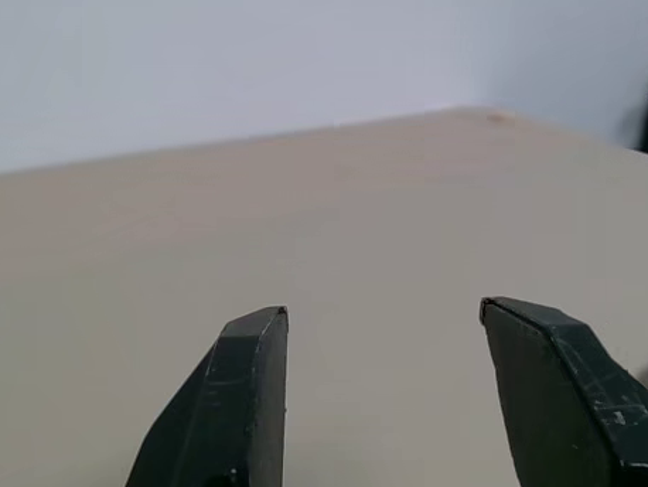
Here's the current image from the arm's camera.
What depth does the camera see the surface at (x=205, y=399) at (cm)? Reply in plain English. Roughly 6.8 cm from the viewpoint.
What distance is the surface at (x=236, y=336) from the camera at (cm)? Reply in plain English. It's 8.0 cm away.
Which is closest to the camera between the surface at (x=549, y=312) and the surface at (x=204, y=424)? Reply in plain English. The surface at (x=204, y=424) is closer to the camera.
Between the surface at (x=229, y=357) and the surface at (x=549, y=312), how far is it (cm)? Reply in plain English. Roughly 5.0 cm.
